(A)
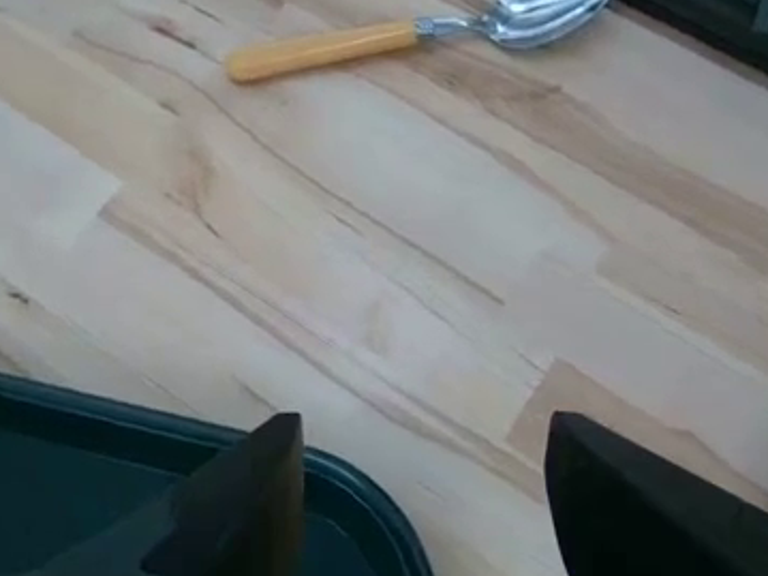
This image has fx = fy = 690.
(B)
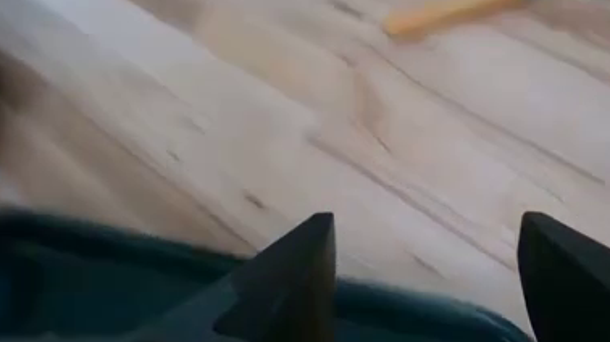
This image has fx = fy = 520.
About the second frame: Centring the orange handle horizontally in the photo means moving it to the left.
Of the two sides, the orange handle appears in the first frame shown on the left.
